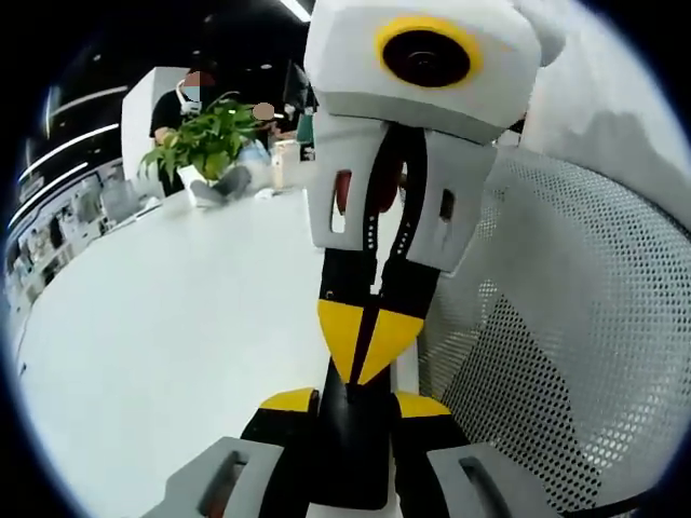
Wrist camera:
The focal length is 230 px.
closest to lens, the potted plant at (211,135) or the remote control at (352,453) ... the remote control
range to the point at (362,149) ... 8.1 cm
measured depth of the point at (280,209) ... 42.5 cm
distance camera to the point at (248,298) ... 20.0 cm
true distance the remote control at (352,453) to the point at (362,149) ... 12.7 cm
